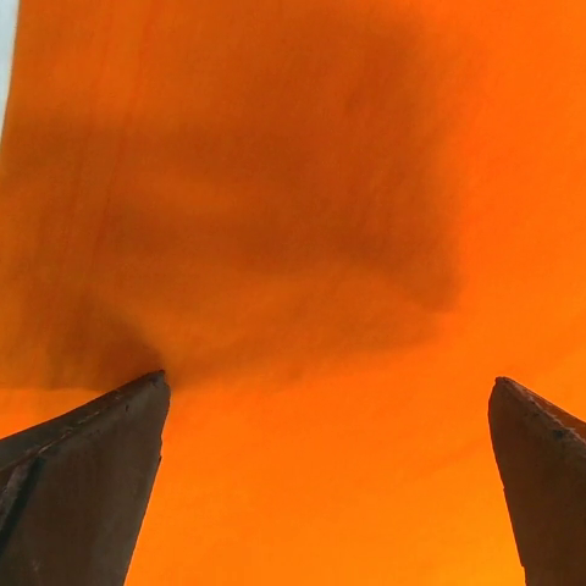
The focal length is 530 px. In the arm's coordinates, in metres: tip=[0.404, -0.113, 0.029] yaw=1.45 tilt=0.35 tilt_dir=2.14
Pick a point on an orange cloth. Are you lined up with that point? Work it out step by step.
Orange cloth: at (347, 206)
Spot straight below the gripper: (318, 351)
Gap right in the picture ~ 0.008 m
Gap up in the picture ~ 0.047 m
Picture right, in the arm's axes = (cos(yaw), sin(yaw)) = (cos(1.45), sin(1.45)) = (0.121, 0.993)
Picture up, in the arm's axes = (-sin(yaw), cos(yaw)) = (-0.993, 0.121)
Move = gap right * picture right + gap up * picture up = 0.008 * (0.121, 0.993) + 0.047 * (-0.993, 0.121) = (-0.046, 0.014) m
New position = tip + move = (0.404, -0.113) + (-0.046, 0.014) = (0.358, -0.099) m
Distance to move = sqrt((-0.046)**2 + 0.014**2) = 0.048 m
Lined up (within 0.02 m)? 0.048 >= 0.02, so no
